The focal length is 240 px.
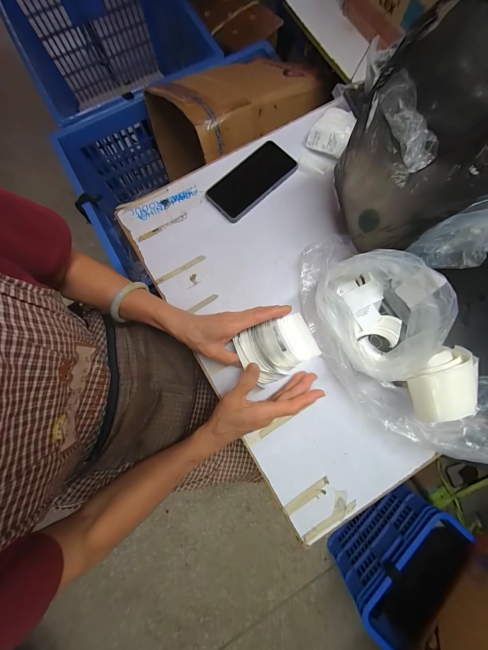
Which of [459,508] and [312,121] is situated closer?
[312,121]

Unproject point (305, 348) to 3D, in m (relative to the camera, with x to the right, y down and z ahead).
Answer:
(0.096, 0.037, 0.376)

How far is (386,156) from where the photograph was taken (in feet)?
0.889

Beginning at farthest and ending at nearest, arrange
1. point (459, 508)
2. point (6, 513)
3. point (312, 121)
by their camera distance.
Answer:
point (459, 508) > point (312, 121) > point (6, 513)

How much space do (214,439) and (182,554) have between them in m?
1.045

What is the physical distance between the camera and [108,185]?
1003 millimetres

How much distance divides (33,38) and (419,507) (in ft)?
8.029

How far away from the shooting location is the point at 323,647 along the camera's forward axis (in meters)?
0.922

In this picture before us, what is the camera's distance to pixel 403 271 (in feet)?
0.964

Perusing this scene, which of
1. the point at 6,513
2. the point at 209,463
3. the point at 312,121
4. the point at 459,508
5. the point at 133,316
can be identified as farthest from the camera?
the point at 459,508

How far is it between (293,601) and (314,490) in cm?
103.2

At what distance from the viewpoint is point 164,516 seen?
39.72 inches

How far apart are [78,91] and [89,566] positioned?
1970 millimetres

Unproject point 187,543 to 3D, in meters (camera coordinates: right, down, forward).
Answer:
(-0.230, 0.885, 0.972)

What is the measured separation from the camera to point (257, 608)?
942 mm

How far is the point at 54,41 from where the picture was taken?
1087mm

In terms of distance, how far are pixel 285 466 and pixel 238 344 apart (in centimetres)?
19.3

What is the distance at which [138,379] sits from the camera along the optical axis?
1.227 ft

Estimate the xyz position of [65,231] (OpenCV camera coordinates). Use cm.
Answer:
(-21.6, -11.3, 29.0)

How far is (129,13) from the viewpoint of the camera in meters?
1.133

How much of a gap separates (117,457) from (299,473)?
10.84 inches

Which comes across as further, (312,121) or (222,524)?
(222,524)
